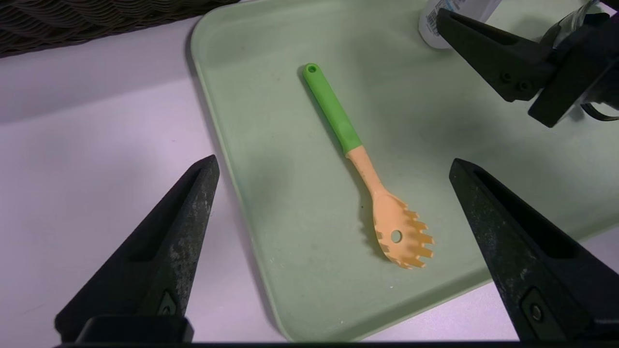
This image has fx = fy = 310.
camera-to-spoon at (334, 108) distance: 0.238 m
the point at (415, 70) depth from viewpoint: 0.268 m
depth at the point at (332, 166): 0.244 m
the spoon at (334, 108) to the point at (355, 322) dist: 0.160 m
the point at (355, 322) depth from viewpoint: 0.228 m
